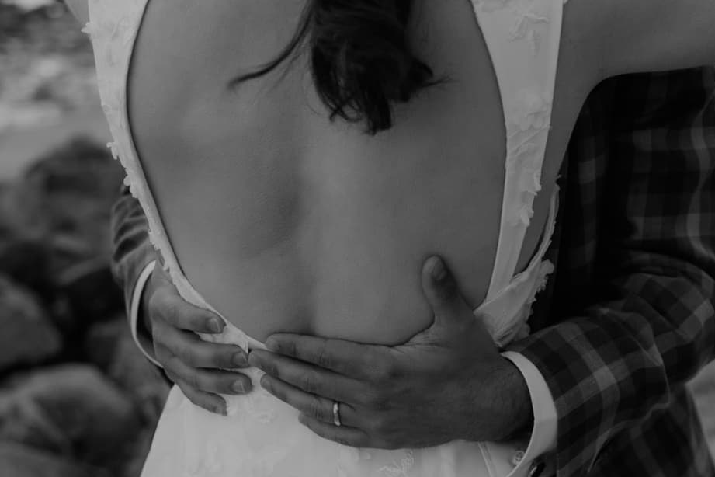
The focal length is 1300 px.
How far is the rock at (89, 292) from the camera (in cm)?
528.9
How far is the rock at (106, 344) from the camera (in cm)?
502.3
